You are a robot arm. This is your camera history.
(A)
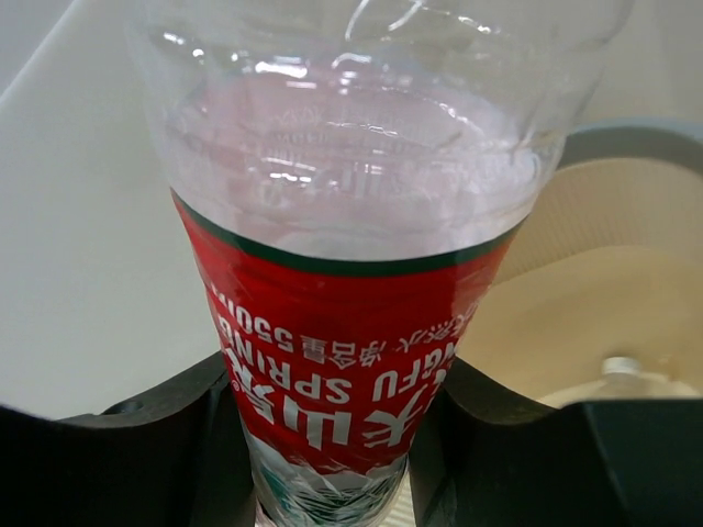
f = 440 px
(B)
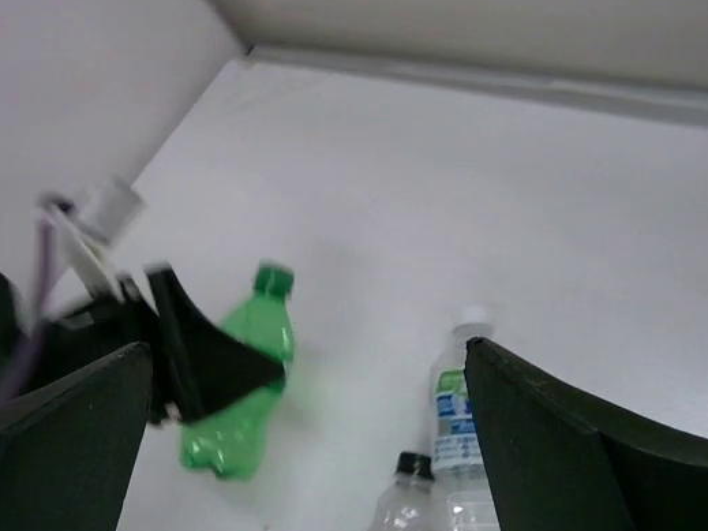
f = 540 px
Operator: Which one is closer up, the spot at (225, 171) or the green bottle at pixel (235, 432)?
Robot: Of the spot at (225, 171) and the green bottle at pixel (235, 432), the one in front from the camera's view is the green bottle at pixel (235, 432).
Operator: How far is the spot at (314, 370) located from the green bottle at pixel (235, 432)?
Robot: A string stretched from the spot at (314, 370) to the green bottle at pixel (235, 432) would measure 162 millimetres.
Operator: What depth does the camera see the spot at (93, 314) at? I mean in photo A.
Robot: Along the camera's viewing axis, the spot at (93, 314) is 387 millimetres out.
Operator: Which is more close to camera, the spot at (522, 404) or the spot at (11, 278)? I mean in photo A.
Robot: Of the spot at (522, 404) and the spot at (11, 278), the shallower in depth is the spot at (522, 404).
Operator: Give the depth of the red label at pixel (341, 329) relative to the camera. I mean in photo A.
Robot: The estimated depth of the red label at pixel (341, 329) from the camera is 63 millimetres.
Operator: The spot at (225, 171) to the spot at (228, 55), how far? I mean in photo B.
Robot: distance from the spot at (225, 171) to the spot at (228, 55) is roughly 282 millimetres
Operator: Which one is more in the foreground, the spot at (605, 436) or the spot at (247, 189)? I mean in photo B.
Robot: Looking at the spot at (605, 436) and the spot at (247, 189), the camera sits closer to the spot at (605, 436).
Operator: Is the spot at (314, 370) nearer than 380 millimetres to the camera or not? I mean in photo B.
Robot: no
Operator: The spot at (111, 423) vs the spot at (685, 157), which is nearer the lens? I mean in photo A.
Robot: Comparing the spot at (111, 423) and the spot at (685, 157), the smaller distance from the camera belongs to the spot at (111, 423).
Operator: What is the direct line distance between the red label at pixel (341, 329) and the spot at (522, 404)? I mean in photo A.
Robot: Taking depth into account, the red label at pixel (341, 329) and the spot at (522, 404) are 35 millimetres apart.
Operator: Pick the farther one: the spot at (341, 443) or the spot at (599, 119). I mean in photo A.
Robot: Of the spot at (341, 443) and the spot at (599, 119), the camera is farther from the spot at (599, 119).
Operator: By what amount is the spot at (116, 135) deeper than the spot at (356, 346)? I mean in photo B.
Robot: The spot at (116, 135) is more remote from the camera than the spot at (356, 346) by 294 millimetres.
